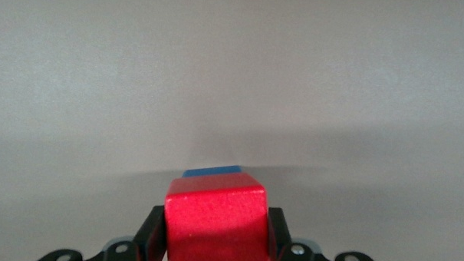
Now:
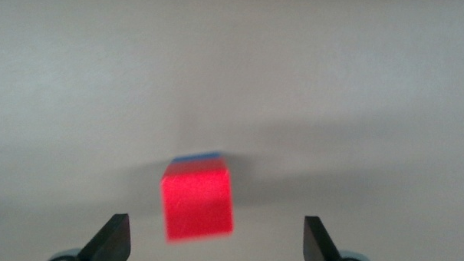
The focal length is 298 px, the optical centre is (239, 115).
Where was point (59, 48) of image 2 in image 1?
[57, 32]
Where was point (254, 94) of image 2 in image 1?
[286, 97]
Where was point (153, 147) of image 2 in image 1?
[162, 155]
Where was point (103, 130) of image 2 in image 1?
[103, 132]
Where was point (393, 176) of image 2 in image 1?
[450, 206]
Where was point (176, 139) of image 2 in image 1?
[190, 147]
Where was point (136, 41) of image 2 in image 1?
[148, 27]
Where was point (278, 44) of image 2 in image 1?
[318, 39]
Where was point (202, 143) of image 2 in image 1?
[220, 154]
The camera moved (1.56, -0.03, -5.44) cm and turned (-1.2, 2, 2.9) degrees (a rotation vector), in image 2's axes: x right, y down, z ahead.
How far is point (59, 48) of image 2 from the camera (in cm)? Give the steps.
In image 1: (57, 32)
Lens distortion: small
With the camera's turn undone = (57, 32) rotated by (1.2, -2, -2.9) degrees = (37, 33)
Parallax in x = 37 - 59 = -22 px
Pixels from centre = 37 - 239 = -202 px
Depth = (focal length * move right - pixels from centre * move ahead) / parallax = (298 * 1.56 - (-202) * (-5.44)) / (-22) = (464.88 - 1098.88) / (-22) = -634 / (-22) = 28.8 cm
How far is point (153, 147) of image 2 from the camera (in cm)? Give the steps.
In image 1: (162, 155)
Lens distortion: small
With the camera's turn undone = (162, 155) rotated by (1.2, -2, -2.9) degrees = (153, 153)
Parallax in y = 153 - 147 = 6 px, too small to triangulate
Estimated depth: about 30.8 cm
